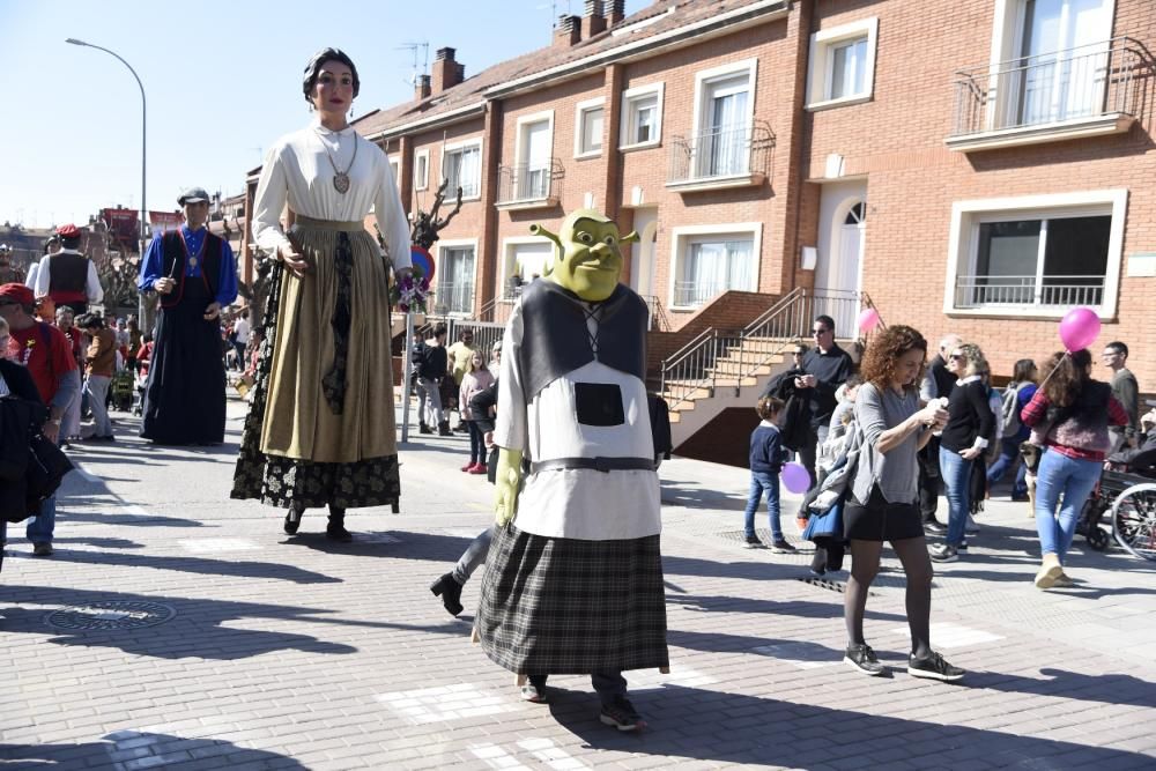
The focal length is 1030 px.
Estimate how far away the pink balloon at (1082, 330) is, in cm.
772.7
